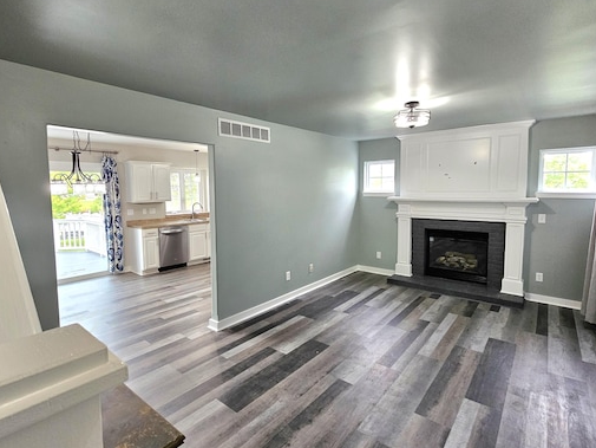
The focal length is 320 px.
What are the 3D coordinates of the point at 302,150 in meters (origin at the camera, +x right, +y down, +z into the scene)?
(0.08, -1.06, 4.60)

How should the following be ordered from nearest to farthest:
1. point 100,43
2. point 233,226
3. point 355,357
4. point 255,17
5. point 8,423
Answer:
1. point 8,423
2. point 255,17
3. point 100,43
4. point 355,357
5. point 233,226

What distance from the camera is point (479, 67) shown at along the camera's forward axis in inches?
87.0

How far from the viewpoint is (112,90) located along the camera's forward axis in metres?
2.66

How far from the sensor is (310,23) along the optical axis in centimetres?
163

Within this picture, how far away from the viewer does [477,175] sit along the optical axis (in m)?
4.58

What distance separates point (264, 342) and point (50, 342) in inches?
121

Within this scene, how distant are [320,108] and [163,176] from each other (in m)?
4.38

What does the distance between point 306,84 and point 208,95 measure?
3.07 feet

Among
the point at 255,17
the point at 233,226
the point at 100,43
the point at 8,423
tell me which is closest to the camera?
the point at 8,423

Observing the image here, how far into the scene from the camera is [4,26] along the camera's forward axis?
170 centimetres

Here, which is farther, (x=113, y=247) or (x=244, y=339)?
(x=113, y=247)

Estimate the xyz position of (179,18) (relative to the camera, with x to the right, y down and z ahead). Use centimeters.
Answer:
(-59, -104, 161)

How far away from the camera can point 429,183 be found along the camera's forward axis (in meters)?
5.05

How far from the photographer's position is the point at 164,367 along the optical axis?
295cm

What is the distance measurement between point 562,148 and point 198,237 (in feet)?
20.8

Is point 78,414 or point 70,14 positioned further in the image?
point 70,14

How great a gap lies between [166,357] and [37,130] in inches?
85.2

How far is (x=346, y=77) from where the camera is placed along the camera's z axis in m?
2.41

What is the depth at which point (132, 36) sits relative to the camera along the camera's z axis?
180 cm

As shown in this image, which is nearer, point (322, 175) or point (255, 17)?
point (255, 17)

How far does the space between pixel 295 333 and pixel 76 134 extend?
4.66 meters

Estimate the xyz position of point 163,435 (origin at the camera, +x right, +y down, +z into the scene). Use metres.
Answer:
(-0.44, 0.69, 1.09)
